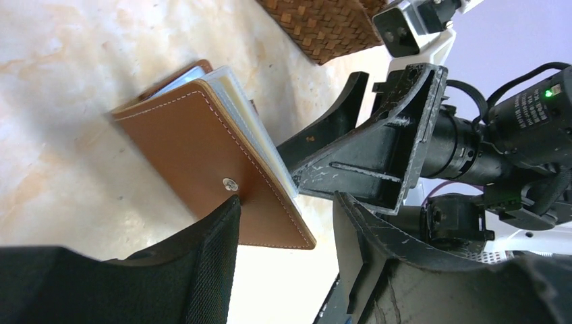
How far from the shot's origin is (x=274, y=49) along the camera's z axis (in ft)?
0.916

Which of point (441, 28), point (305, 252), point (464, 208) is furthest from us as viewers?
point (464, 208)

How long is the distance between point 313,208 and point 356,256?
0.775 feet

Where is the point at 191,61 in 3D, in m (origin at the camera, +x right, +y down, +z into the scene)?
(-0.068, -0.069, 0.201)

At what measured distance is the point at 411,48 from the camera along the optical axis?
23.1cm

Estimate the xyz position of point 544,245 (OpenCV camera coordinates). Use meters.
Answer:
(0.318, 0.104, 0.360)

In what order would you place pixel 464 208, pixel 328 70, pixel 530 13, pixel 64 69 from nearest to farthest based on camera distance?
pixel 64 69 → pixel 328 70 → pixel 464 208 → pixel 530 13

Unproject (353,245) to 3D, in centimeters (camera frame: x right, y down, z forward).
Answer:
(2.1, 2.8, 9.8)

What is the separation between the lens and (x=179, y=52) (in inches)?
7.62

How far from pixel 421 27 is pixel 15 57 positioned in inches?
9.55

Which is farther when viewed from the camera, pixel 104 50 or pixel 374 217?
pixel 104 50

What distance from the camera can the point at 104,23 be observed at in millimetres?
156

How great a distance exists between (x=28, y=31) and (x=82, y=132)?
0.159ft

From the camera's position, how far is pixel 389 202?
20.3cm

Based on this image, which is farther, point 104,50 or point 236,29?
point 236,29

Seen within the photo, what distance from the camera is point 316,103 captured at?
341 mm

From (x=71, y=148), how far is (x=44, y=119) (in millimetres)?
17

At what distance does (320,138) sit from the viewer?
25.9cm

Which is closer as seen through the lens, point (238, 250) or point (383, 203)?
point (383, 203)

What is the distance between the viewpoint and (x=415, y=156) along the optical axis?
0.625ft

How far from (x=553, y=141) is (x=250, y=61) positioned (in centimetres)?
23.0

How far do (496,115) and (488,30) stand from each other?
1.488 ft

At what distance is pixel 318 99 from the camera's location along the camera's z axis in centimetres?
34.4
